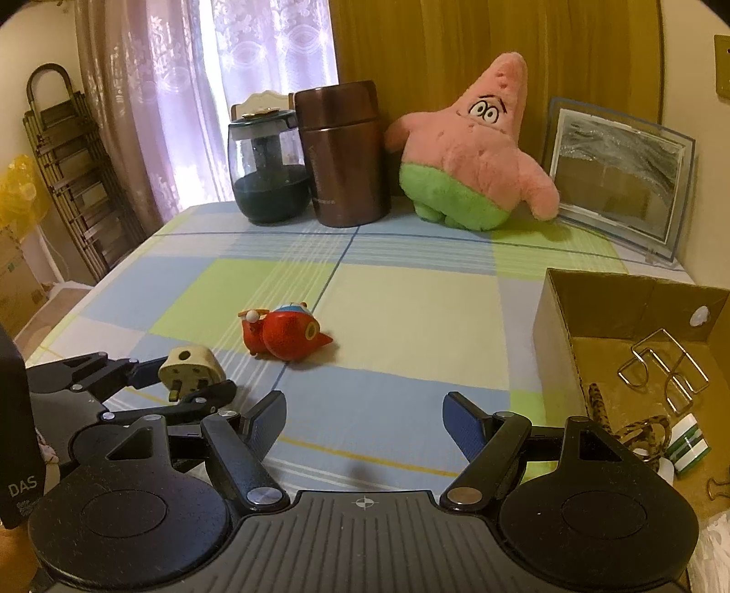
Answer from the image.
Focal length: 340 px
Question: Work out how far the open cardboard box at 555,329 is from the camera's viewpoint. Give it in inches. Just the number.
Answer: 7.4

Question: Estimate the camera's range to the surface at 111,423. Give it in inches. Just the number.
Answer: 5.3

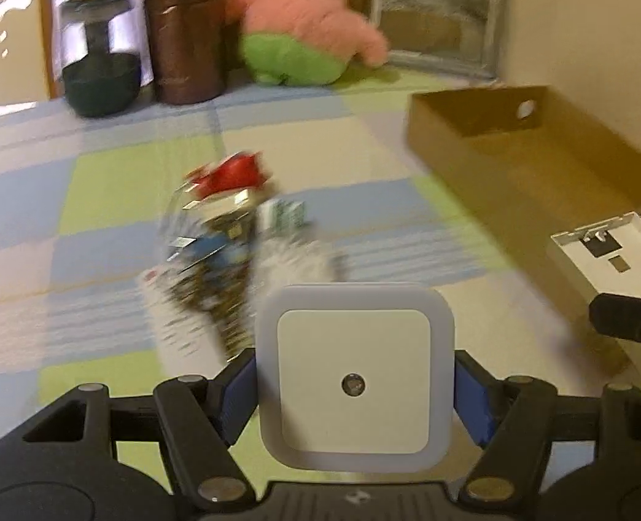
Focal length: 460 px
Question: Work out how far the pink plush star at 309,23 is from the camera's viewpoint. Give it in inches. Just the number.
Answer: 20.9

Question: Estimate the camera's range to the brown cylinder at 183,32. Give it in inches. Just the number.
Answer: 20.2

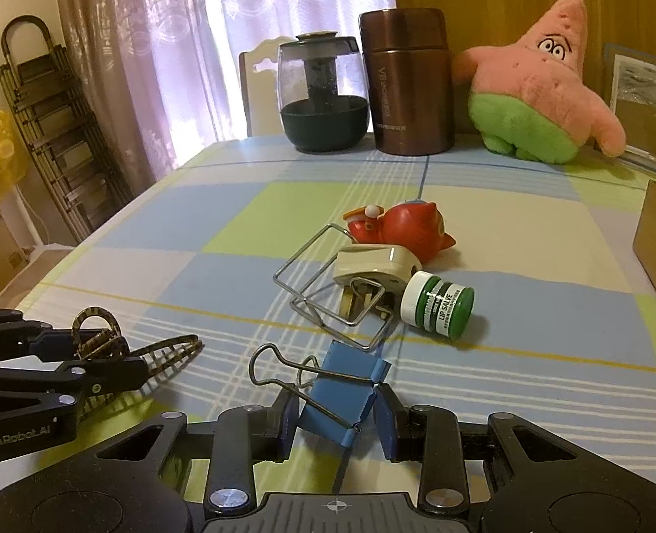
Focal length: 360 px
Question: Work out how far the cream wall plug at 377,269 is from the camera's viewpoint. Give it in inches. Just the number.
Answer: 7.7

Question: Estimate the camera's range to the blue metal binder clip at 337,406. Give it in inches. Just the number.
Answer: 4.9

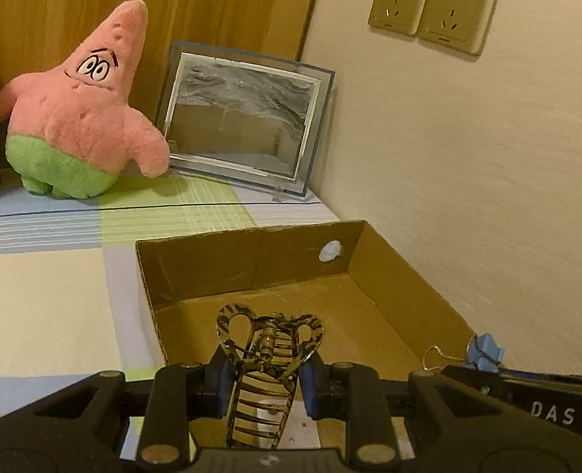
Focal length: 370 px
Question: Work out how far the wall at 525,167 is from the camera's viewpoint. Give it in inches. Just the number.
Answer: 10.3

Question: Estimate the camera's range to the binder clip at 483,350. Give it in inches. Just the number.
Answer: 7.6

